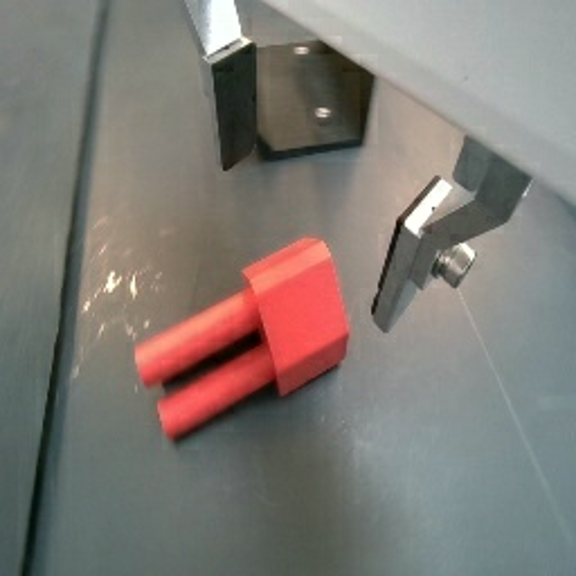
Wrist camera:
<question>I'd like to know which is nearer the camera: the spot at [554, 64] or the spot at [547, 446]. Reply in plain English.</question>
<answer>Depth-wise, of the spot at [554, 64] and the spot at [547, 446], the nearer is the spot at [554, 64].</answer>
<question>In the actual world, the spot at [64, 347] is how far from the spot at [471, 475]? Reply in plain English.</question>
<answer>The spot at [64, 347] and the spot at [471, 475] are 23.4 centimeters apart.</answer>
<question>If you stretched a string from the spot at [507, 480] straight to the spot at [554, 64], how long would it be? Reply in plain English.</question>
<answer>From the spot at [507, 480] to the spot at [554, 64] it is 17.8 centimeters.</answer>
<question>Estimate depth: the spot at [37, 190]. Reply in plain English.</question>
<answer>The range from the camera to the spot at [37, 190] is 22.8 centimeters.</answer>
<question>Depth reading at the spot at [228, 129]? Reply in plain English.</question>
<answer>The spot at [228, 129] appears at a camera distance of 15.2 centimeters.</answer>
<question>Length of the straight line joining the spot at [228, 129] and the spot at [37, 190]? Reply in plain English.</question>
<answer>The 3D distance between the spot at [228, 129] and the spot at [37, 190] comes to 15.7 centimeters.</answer>
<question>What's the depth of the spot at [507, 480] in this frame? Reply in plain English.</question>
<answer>The distance from the camera to the spot at [507, 480] is 18.0 centimeters.</answer>
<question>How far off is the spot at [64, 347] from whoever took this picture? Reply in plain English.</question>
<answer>The spot at [64, 347] sits 20.8 centimeters from the camera.</answer>
